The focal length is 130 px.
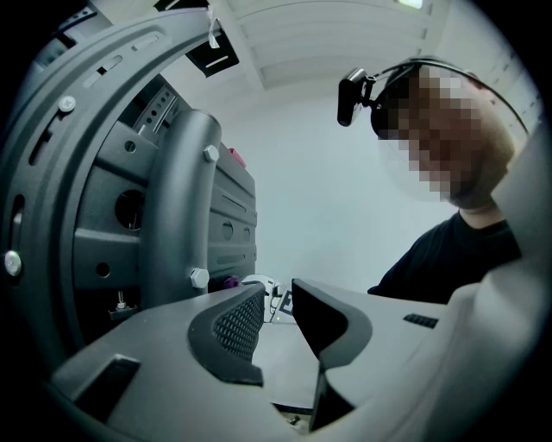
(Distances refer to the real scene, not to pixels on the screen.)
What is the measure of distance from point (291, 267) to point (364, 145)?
1.00 meters

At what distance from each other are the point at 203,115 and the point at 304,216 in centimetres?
75.8

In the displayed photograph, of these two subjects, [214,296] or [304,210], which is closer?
[214,296]

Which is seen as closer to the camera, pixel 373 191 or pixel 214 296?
pixel 214 296

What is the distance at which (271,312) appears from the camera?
0.28m

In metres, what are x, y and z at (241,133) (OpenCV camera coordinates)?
(-0.313, -0.770, 1.008)

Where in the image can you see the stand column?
(177, 208)

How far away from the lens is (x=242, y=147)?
0.99 m

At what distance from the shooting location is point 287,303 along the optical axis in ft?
0.90

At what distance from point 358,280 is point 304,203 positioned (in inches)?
23.00

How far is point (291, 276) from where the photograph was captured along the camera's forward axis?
0.76 metres

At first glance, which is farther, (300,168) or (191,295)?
(300,168)

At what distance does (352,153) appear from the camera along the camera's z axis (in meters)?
0.79

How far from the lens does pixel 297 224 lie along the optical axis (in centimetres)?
80.3

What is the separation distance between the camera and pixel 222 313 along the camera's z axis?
0.208 feet

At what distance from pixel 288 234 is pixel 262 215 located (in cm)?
21.4

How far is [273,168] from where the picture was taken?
89.6 cm

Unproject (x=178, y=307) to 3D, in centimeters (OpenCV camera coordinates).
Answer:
(-6.0, 5.3, 5.9)
